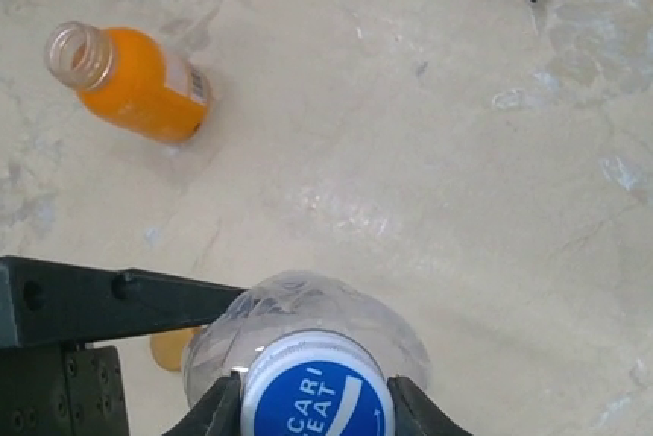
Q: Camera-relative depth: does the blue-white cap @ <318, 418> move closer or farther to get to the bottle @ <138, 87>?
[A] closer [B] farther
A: B
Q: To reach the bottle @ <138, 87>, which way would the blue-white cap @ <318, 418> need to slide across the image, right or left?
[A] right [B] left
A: B
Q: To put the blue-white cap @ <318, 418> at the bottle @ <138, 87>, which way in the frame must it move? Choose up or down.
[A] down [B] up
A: B
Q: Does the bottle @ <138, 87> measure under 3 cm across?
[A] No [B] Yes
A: A
